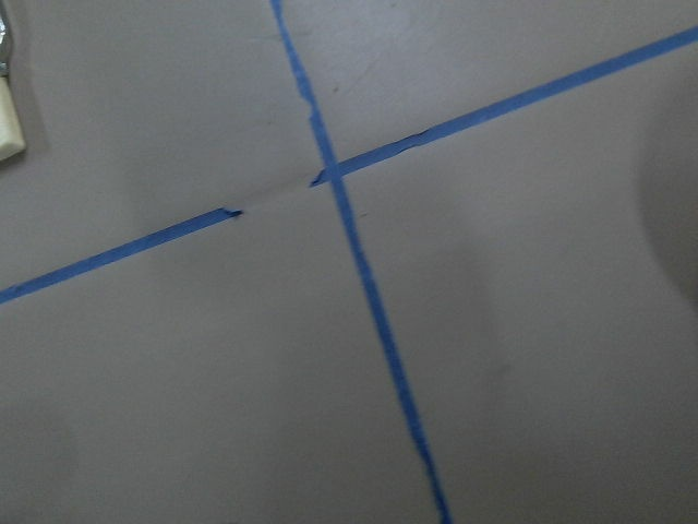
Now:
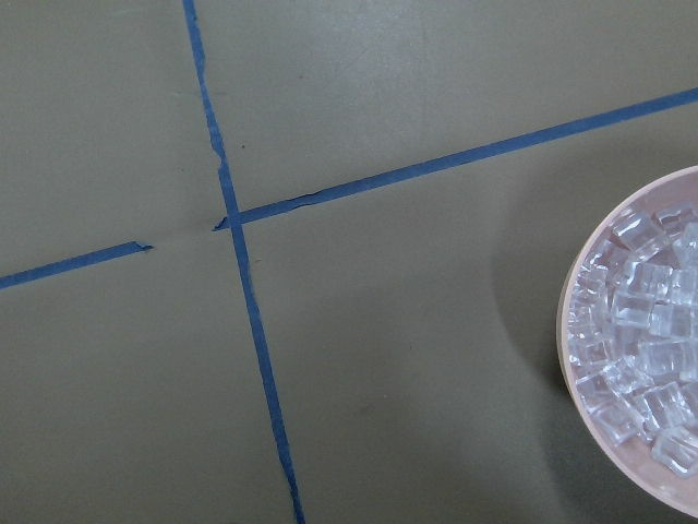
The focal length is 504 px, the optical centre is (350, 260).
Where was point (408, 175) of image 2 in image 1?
[528, 101]
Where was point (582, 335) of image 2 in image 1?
out of view
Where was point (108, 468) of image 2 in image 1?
[215, 463]
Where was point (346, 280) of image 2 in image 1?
[468, 226]
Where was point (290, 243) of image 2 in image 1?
[399, 192]
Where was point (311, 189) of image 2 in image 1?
[417, 128]
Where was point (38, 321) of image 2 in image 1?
[121, 306]
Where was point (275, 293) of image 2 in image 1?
[387, 248]
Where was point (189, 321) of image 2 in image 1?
[292, 289]
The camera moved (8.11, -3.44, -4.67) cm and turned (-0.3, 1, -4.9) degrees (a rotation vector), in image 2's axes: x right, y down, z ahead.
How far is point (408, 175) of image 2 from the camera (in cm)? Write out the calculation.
In image 1: (528, 101)
Lens distortion: small
Without the rotation = (528, 101) rotated by (0.3, -1, 4.9) degrees = (531, 114)
Parallax in x = 531 - 408 = 123 px
Pixels from centre = 531 - 350 = 181 px
Depth = (focal length * move right - pixels from centre * move ahead) / parallax = (504 * 8.11 - 181 * (-4.67)) / 123 = (4087.44 - (-845.27)) / 123 = 4932.71 / 123 = 40.1 cm
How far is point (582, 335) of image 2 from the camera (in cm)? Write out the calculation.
In image 1: out of view, so can't triangulate
Depth ~ 32.8 cm
